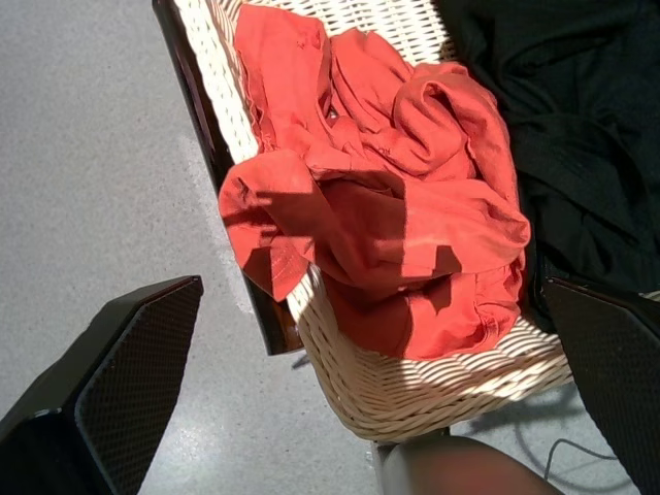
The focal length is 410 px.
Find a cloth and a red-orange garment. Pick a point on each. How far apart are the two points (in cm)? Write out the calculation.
Cloth: pixel (569, 67), depth: about 24.2 cm
Red-orange garment: pixel (378, 180), depth: about 22.2 cm
Offset across the image: about 13.9 cm
Depth offset = 24.2 - 22.2 = 2.0 cm
Total distance = sqrt(offset across the image^2 + depth offset^2) = sqrt(13.9^2 + 2.0^2) = 14.0 cm
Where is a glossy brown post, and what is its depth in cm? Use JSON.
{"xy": [275, 322], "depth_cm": 28.4}
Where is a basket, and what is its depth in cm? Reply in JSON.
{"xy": [388, 399], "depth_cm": 23.0}
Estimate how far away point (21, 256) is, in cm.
65.1
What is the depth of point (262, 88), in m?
0.247
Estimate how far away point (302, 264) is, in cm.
22.4
